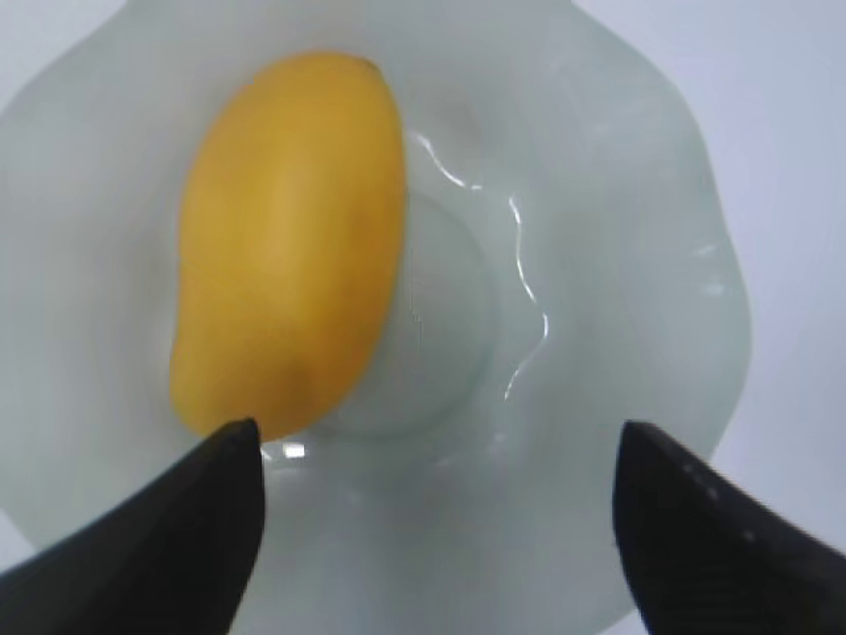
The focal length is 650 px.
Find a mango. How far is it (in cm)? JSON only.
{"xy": [292, 221], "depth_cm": 17.1}
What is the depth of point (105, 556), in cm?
7.5
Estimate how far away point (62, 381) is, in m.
0.216
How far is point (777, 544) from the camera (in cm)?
7.8
